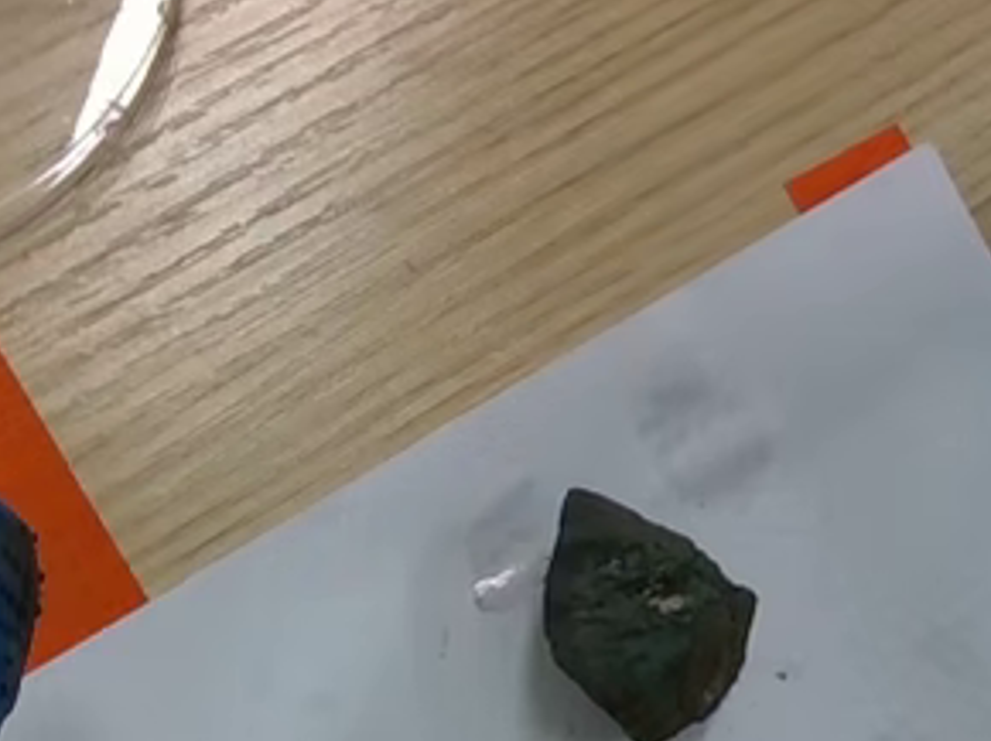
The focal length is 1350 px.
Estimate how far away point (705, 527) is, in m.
0.16
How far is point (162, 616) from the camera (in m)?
0.15
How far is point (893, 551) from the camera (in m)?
0.17
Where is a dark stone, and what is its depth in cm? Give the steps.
Pixel: (650, 623)
Opposite edges: (555, 552), (723, 692)
Size in the image = sqrt((723 - 555)^2 + (692 - 552)^2) = 219 px
Physical size: about 2.4 cm
Distance = focal length * physical size / size in the image = 1350 * 2.4 / 219 = 14.8 cm
